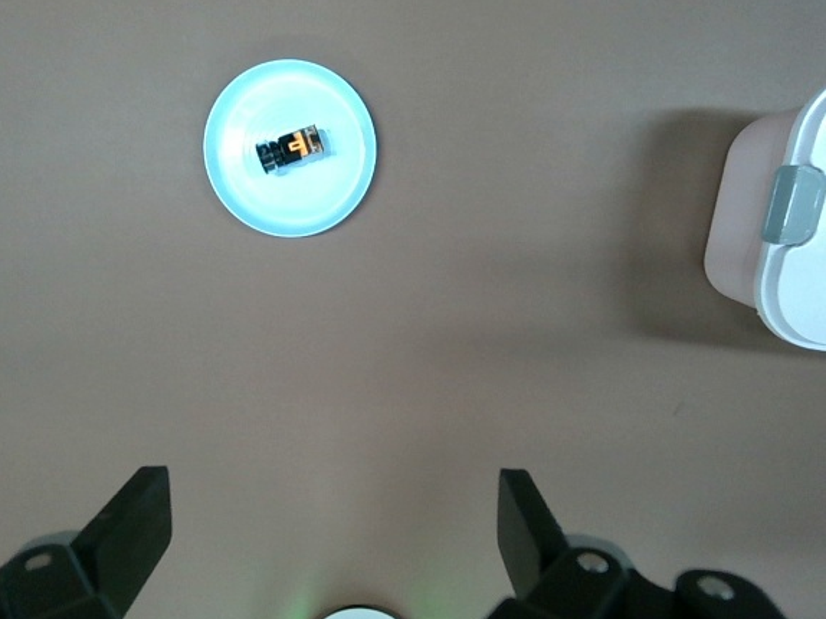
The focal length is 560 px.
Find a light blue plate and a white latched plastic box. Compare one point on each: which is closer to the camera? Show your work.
Light blue plate: at (284, 95), depth ≈ 59.6 cm
White latched plastic box: at (766, 242), depth ≈ 47.3 cm
Compare the depths: 47.3 < 59.6
Answer: white latched plastic box
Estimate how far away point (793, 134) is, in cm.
46.0
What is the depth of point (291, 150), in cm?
57.6
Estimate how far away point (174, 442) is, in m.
0.680
